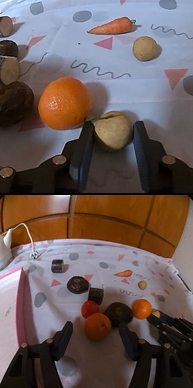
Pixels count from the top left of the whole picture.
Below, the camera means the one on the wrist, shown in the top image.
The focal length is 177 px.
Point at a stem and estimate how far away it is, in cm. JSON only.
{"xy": [106, 117], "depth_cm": 11.7}
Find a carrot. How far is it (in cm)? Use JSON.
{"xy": [113, 26], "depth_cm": 22.0}
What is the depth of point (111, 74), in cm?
17.3
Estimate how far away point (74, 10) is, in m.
0.280
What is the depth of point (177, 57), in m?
0.183
